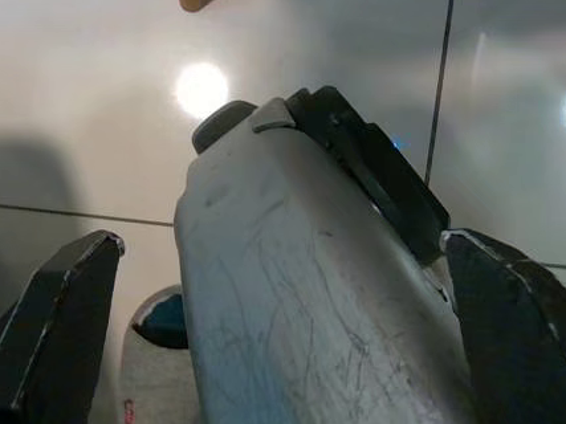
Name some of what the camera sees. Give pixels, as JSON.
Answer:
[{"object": "tile floor", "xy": [17, 76]}]

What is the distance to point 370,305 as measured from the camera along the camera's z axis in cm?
11.4

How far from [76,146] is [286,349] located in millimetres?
527

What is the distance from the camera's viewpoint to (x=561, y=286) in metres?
0.085

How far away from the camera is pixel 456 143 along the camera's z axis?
0.530m

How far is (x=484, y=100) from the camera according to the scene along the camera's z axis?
52.0 cm

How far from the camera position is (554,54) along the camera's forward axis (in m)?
0.507

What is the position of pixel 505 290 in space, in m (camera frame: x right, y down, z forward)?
(0.035, 0.013, 0.089)

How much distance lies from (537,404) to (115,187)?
546 mm

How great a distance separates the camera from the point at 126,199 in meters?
0.577

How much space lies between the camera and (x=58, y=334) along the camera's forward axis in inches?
3.05

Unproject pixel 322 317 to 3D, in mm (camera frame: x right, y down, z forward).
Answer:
(8, 22, 116)

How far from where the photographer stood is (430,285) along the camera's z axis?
13.6 centimetres

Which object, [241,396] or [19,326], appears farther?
[241,396]

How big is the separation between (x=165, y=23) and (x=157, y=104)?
0.083 m

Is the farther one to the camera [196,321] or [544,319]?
[196,321]

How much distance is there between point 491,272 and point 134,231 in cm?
52.6

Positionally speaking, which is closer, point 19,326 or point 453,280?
point 19,326
